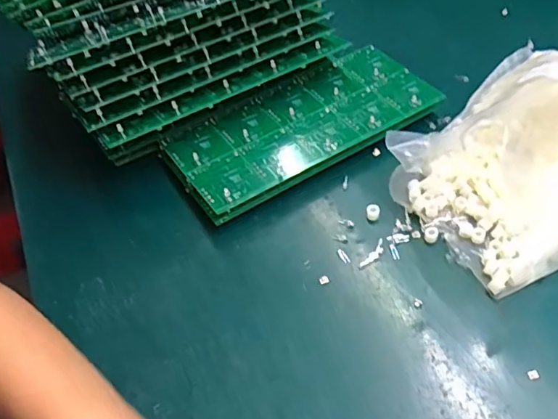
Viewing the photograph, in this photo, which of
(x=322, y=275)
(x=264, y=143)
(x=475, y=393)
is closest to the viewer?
(x=475, y=393)

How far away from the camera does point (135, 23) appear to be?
19.69 inches

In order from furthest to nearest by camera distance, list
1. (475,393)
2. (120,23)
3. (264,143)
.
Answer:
(120,23)
(264,143)
(475,393)

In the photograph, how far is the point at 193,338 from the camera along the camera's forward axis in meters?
0.35

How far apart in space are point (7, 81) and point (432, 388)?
101.0cm

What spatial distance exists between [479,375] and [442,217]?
0.412 ft

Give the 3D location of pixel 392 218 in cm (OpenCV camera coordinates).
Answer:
(8.8, 0.8, 40.0)

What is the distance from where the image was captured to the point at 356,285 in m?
0.36

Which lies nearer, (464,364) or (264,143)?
(464,364)

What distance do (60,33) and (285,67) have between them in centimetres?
20.4

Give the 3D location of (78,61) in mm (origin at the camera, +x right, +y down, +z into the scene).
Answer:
(-149, -109, 428)

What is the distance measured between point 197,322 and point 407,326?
0.465 feet

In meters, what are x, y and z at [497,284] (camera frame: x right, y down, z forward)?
(0.148, 0.051, 0.343)

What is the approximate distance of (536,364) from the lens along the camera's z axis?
1.010ft

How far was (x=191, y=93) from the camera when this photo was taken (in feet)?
1.47

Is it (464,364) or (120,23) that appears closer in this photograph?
(464,364)

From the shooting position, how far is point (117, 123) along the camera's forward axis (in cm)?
42.3

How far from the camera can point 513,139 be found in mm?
382

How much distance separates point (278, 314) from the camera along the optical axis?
357 mm

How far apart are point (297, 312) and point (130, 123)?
199 mm

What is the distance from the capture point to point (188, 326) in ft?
1.18

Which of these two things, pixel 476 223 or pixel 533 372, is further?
pixel 476 223

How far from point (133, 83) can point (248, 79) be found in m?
0.09
